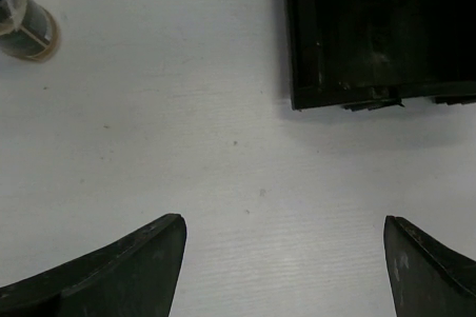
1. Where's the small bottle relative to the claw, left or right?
left
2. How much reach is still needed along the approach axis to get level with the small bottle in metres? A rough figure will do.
0.12
